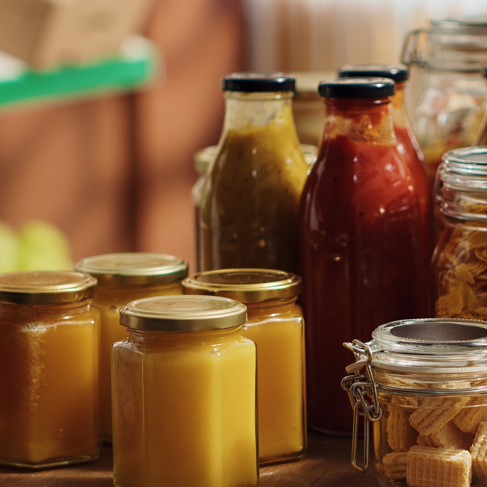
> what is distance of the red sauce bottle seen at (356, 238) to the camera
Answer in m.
That's 0.93 m.
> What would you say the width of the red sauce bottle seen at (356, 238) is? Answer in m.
The red sauce bottle seen at (356, 238): about 0.07 m.
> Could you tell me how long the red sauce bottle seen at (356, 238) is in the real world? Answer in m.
It's 0.20 m long.
